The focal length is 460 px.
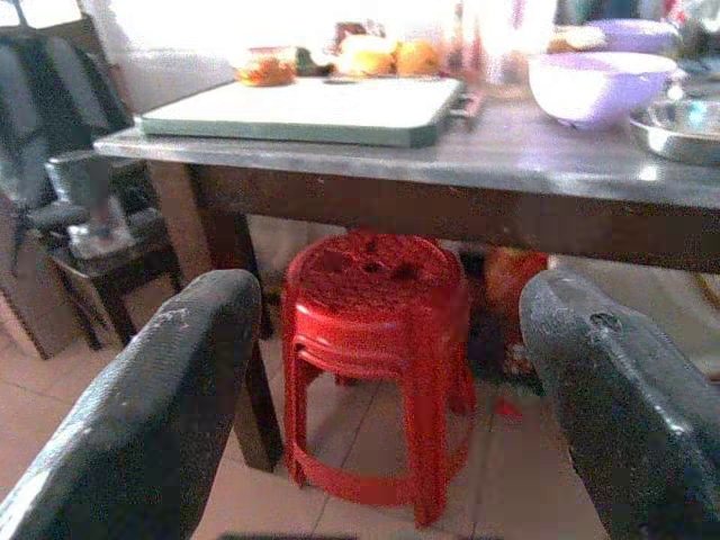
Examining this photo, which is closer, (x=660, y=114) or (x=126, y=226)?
(x=660, y=114)

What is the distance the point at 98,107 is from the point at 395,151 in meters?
0.91

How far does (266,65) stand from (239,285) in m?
0.68

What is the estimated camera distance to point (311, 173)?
50.0 centimetres

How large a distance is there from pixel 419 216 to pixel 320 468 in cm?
54.6

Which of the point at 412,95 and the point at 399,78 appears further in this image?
the point at 399,78

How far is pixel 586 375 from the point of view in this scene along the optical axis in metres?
0.07

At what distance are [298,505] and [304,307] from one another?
0.47 meters

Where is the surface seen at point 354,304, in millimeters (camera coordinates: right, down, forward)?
(-11, 53, 685)

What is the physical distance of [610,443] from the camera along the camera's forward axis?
0.07m

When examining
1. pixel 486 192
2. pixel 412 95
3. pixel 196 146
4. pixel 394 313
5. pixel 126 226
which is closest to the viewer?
pixel 486 192

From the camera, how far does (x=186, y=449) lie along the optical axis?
6.4cm

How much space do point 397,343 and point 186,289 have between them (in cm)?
58.9

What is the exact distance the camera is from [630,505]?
64 mm

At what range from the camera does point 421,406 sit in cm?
70.0

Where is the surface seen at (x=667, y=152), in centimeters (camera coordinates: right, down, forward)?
(26.7, -10.2, 39.7)

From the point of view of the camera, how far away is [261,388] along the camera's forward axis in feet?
2.82

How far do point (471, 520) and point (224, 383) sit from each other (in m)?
0.94

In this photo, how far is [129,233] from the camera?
3.164 ft

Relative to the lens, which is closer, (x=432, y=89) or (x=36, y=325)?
(x=432, y=89)

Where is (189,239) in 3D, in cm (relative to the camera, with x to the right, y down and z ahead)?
(-24.4, -4.2, 64.7)

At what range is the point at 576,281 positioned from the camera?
9.2cm

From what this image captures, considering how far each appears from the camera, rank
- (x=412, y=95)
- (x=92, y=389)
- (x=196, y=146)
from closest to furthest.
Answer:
(x=92, y=389)
(x=196, y=146)
(x=412, y=95)
